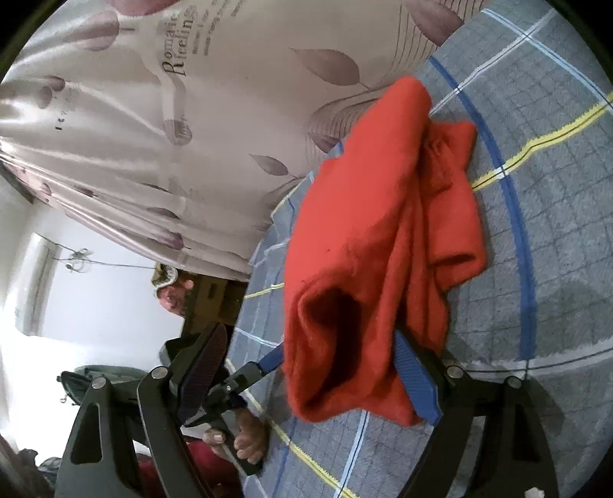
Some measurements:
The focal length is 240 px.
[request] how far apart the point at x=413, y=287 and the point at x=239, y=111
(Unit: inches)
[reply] 15.0
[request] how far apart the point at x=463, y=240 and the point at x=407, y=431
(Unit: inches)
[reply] 4.1
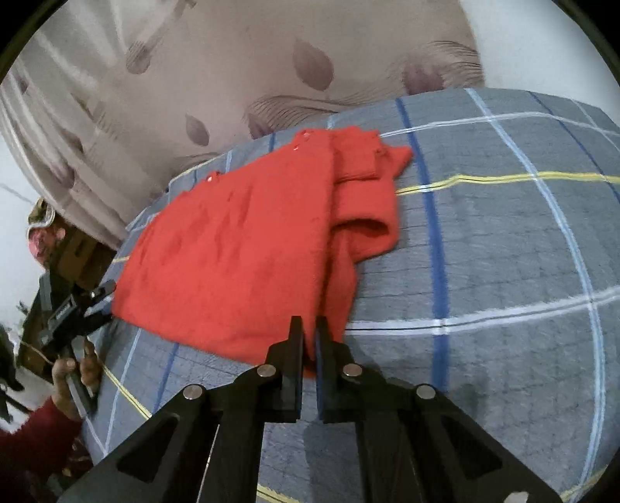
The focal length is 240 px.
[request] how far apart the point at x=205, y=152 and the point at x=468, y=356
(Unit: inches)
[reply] 21.7
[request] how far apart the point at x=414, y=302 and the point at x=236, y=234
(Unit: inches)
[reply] 6.0
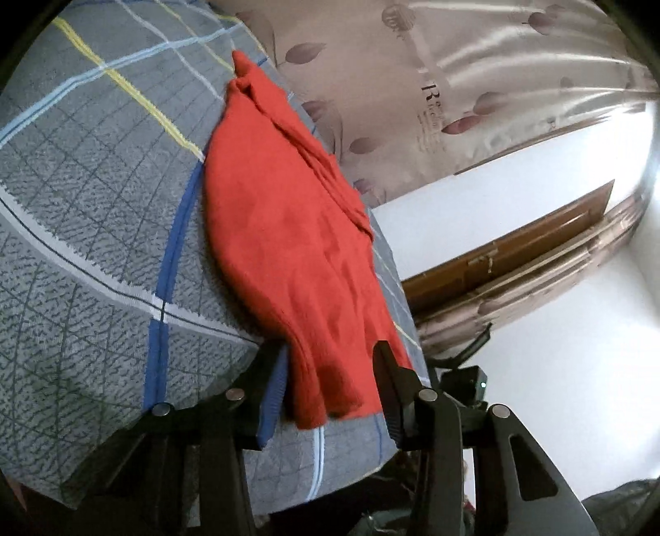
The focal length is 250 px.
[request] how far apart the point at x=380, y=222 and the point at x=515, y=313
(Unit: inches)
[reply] 53.8
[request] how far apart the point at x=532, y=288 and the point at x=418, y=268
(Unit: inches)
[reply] 33.6
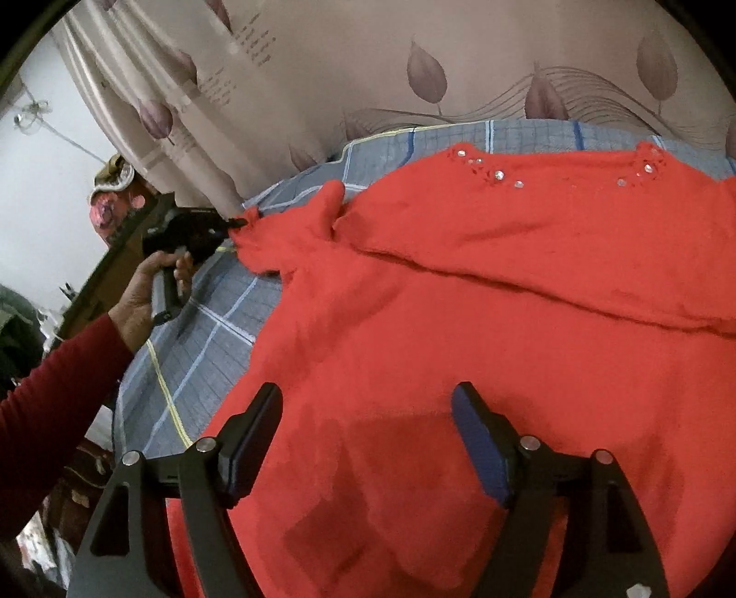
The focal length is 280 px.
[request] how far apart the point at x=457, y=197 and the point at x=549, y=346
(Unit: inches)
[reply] 5.7
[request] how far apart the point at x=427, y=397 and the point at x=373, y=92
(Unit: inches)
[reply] 16.2
